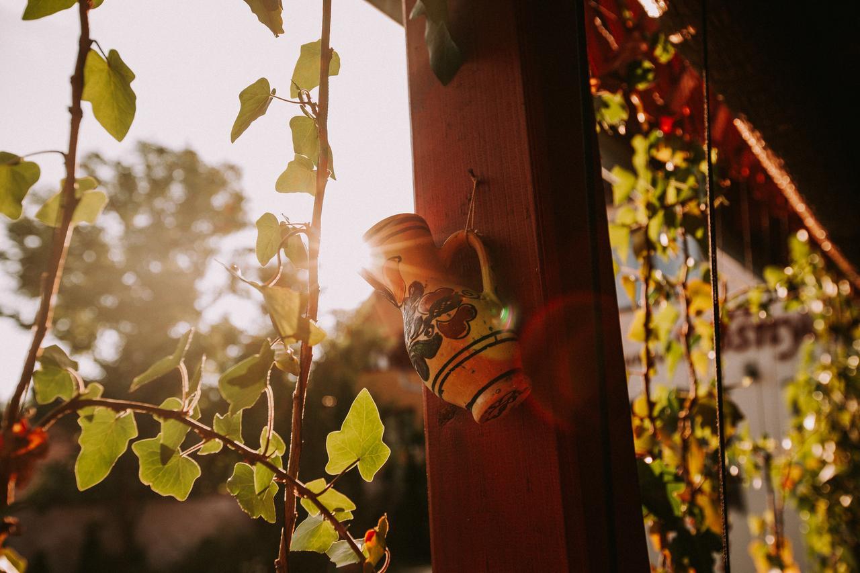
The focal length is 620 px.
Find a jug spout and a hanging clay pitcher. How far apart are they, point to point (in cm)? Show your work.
Jug spout: pixel (400, 256), depth ≈ 44.4 cm
Hanging clay pitcher: pixel (448, 316), depth ≈ 42.5 cm
Gap in the image plane ≈ 5.5 cm
Depth gap = 44.4 - 42.5 = 1.9 cm
Distance = √(gap in the image plane² + depth gap²) = √(5.5² + 1.9²) = 5.8 cm
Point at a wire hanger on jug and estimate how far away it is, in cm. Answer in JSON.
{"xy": [471, 203], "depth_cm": 49.9}
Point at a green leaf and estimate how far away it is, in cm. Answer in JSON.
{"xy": [359, 440], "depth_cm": 42.3}
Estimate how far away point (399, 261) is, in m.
0.447
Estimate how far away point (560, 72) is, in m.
0.540
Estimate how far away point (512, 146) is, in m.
0.492
